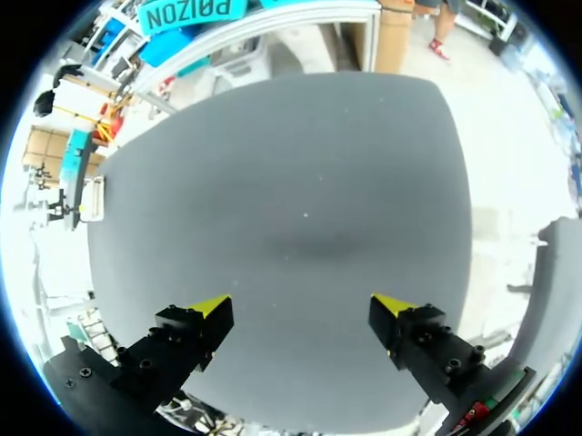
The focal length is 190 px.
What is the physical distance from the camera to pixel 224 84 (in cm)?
103.4

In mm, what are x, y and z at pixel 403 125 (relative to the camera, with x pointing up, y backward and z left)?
(139, -213, -142)

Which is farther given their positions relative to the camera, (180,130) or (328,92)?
(180,130)

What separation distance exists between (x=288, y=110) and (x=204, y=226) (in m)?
0.217

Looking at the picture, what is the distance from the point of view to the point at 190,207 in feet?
0.917

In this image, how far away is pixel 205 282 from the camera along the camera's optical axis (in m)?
0.269

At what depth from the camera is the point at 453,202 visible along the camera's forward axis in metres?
0.197

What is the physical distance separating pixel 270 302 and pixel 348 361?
0.144 metres

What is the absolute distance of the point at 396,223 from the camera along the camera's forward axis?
215 mm

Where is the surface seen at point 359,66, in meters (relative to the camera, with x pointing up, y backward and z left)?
(0.958, -0.824, -0.353)

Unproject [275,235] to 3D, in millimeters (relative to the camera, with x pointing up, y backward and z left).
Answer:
(-12, -246, 33)

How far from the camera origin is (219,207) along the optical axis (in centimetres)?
26.6

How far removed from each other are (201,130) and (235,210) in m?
0.176

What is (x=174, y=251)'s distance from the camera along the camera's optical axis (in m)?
0.287

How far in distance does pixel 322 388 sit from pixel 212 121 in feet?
1.591

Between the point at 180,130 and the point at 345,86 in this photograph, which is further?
the point at 180,130

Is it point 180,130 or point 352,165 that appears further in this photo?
point 180,130

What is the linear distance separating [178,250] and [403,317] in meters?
0.334

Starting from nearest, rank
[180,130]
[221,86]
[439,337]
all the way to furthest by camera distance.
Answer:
[439,337] < [180,130] < [221,86]

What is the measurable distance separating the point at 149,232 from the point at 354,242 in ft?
1.252

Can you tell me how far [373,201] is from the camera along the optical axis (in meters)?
0.222

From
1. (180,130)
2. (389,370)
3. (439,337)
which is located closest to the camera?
(439,337)

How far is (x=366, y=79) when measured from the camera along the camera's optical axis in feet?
0.736
